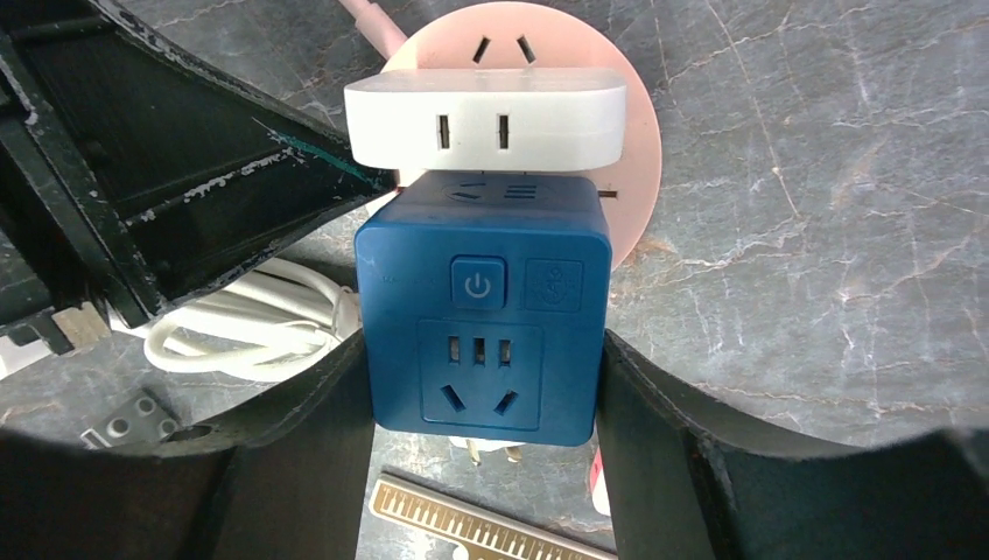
[request] Tell me whether the socket near [636, 153] sits left of the fingers.
[reply] No.
[request] Distance from the jaw tips to the white adapter near [484, 117] along the approach axis? No need to be exact.
[reply] 1 centimeter.
[request] Would you say the blue cube plug near [484, 328] is less than 7.1 centimeters from the gripper's fingertips?
[reply] Yes.
[request] How far does the arm still need to advance before the fingertips are even with the socket near [636, 153]? No need to be exact.
[reply] 5 centimeters.
